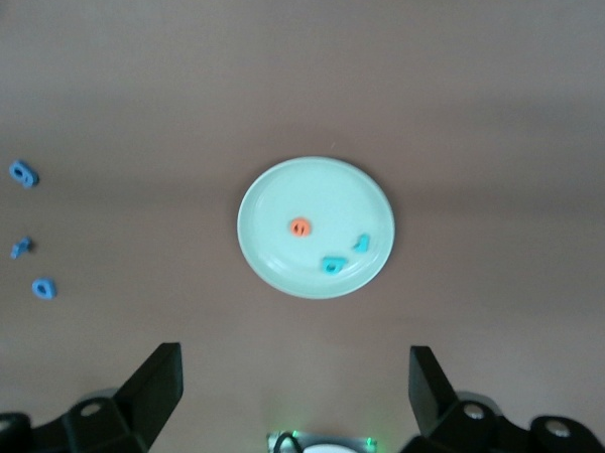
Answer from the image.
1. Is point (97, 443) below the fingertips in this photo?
Yes.
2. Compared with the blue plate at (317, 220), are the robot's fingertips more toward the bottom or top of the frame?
The robot's fingertips are closer to the bottom edge than the blue plate at (317, 220).
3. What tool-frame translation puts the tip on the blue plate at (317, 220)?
Estimate: 0.4 centimetres to the right, 0.9 centimetres up and 35.0 centimetres forward.
